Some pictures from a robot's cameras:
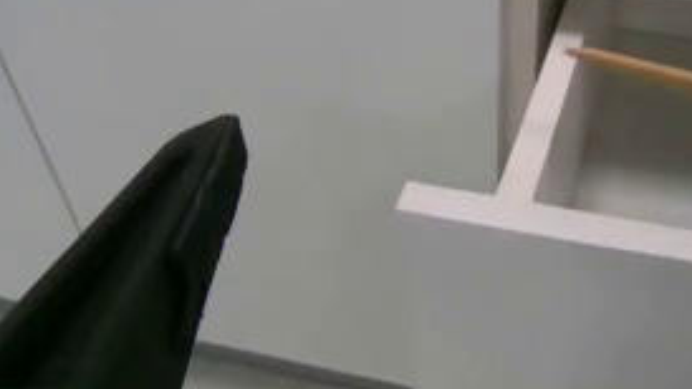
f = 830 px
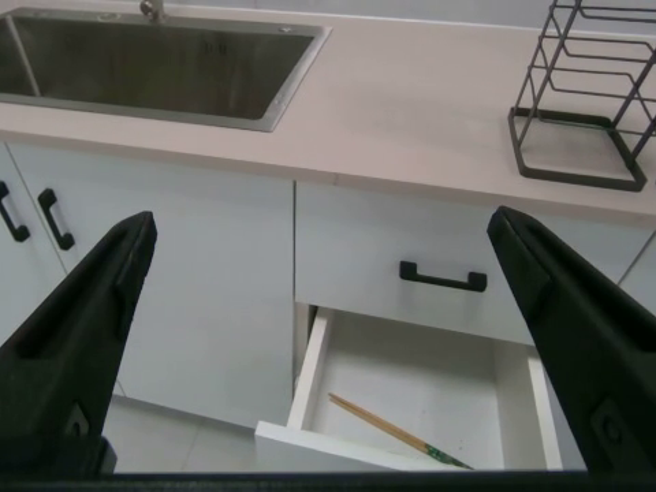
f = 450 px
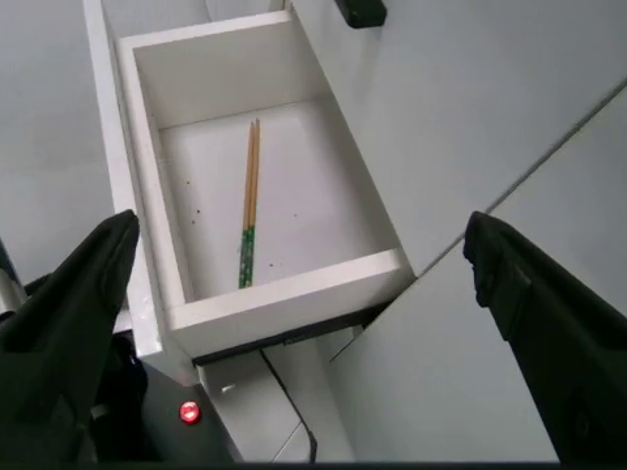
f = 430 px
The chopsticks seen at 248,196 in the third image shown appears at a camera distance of 0.536 metres.
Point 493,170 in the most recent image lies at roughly 0.221 metres from the camera.
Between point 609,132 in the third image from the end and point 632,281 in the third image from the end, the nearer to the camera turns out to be point 632,281 in the third image from the end.
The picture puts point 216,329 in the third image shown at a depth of 0.367 metres.
